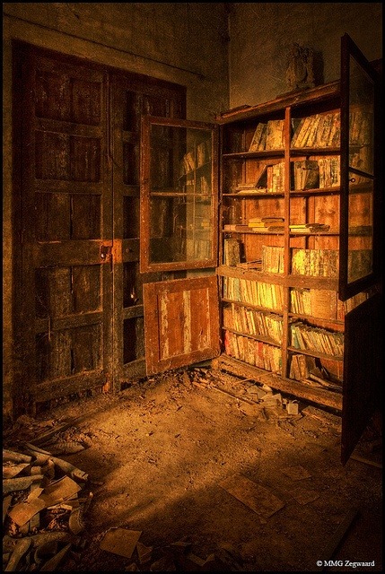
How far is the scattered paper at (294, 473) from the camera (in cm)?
309.4
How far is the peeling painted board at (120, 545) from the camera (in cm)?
239.5
